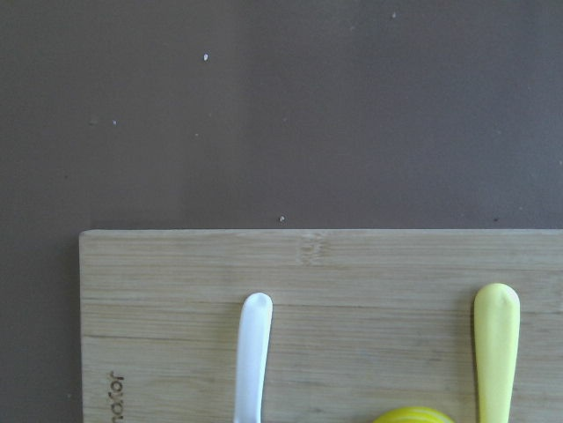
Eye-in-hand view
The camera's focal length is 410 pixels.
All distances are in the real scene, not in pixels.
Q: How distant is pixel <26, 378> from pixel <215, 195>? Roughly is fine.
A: 7 in
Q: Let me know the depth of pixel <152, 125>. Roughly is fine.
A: 10 in
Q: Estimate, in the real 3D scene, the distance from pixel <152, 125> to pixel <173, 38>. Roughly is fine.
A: 2 in
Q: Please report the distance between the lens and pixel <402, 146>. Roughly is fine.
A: 9 in
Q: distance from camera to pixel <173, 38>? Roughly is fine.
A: 10 in
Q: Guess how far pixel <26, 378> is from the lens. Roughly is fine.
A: 11 in
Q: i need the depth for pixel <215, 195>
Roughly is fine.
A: 10 in
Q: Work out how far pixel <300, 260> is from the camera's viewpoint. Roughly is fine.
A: 9 in
